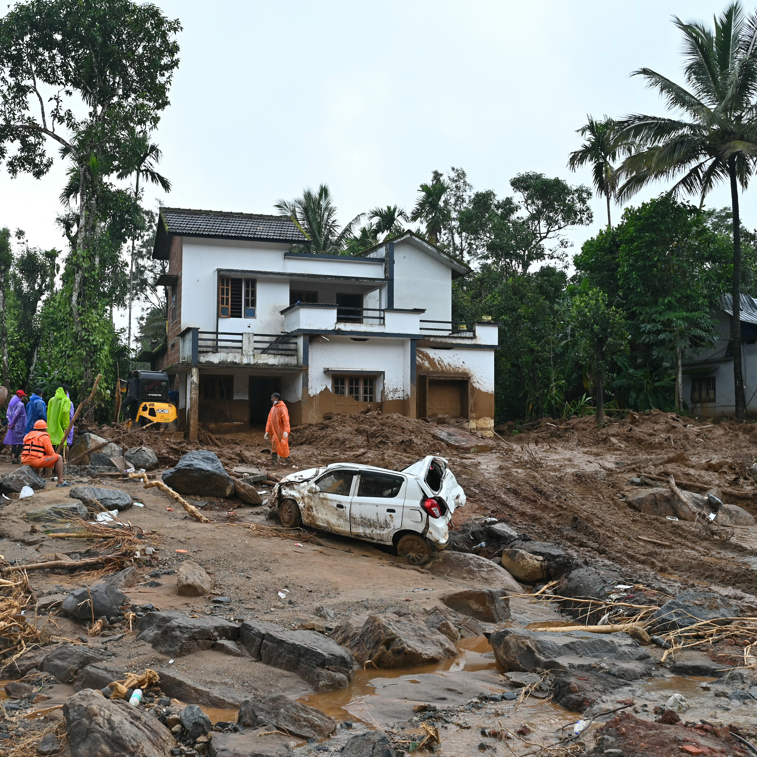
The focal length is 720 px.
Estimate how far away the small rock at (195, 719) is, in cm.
482.4
